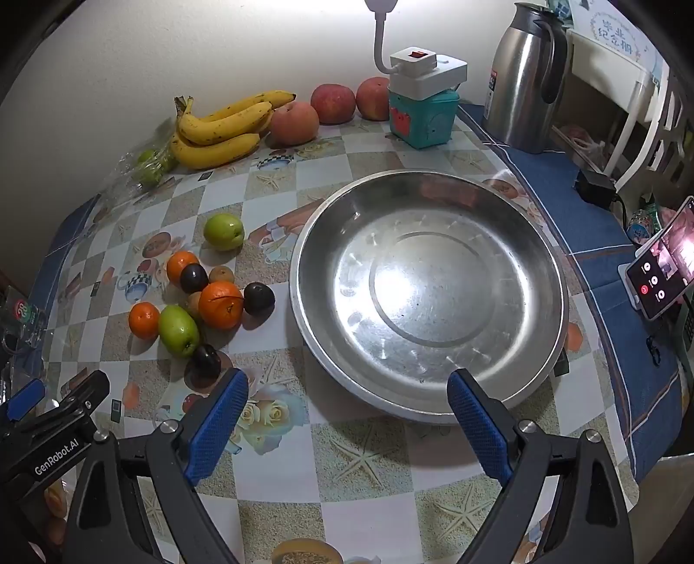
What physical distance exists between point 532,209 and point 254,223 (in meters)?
0.336

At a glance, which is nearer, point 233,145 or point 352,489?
point 352,489

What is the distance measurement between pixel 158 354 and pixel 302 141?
338 millimetres

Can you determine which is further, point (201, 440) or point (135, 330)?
point (135, 330)

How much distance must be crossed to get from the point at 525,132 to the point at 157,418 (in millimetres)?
622

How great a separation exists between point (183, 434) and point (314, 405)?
5.20 inches

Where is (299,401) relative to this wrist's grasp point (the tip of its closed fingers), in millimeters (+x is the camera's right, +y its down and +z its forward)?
(-36, 42, 60)

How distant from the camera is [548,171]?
298 mm

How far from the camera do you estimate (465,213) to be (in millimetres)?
251

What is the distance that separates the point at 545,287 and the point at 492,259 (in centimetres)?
6.1

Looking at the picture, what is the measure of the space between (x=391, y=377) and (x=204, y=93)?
560 millimetres

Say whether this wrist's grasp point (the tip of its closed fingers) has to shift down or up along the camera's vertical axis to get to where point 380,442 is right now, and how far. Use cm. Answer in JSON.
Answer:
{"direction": "down", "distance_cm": 6.7}

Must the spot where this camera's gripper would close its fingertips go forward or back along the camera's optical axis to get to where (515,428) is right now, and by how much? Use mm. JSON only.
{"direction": "back", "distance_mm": 64}

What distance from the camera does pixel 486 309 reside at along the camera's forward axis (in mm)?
210

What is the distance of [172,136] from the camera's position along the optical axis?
0.325m

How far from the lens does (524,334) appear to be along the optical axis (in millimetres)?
190

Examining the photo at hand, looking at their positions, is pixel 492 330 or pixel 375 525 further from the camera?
pixel 492 330

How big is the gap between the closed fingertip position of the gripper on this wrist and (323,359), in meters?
0.044

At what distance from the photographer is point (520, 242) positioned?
0.219 m

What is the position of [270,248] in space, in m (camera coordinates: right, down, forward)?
(-0.077, -0.051, 0.260)

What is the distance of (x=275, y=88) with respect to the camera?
0.365 metres

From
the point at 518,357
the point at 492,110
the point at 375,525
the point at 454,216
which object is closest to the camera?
the point at 375,525

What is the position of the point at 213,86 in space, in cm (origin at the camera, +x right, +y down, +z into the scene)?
(-24.8, -39.6, 33.3)

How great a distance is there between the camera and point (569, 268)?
8.54 inches

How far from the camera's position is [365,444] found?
0.171m

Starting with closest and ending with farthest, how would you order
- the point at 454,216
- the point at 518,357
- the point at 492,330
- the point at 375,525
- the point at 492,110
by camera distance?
the point at 375,525, the point at 518,357, the point at 492,330, the point at 454,216, the point at 492,110

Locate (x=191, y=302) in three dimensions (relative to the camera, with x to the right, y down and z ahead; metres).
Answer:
(-0.139, 0.004, 0.212)
